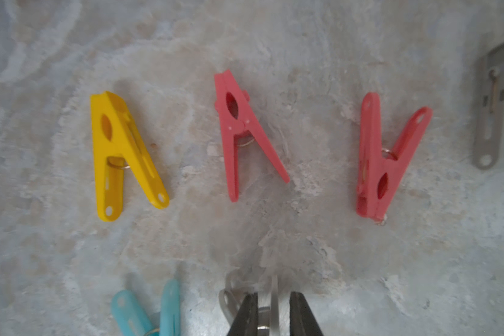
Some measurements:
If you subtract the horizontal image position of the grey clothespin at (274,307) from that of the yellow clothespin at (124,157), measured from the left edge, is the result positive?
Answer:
no
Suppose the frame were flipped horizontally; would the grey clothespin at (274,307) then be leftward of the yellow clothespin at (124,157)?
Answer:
yes
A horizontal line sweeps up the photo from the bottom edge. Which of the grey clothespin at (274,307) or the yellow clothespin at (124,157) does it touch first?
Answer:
the grey clothespin
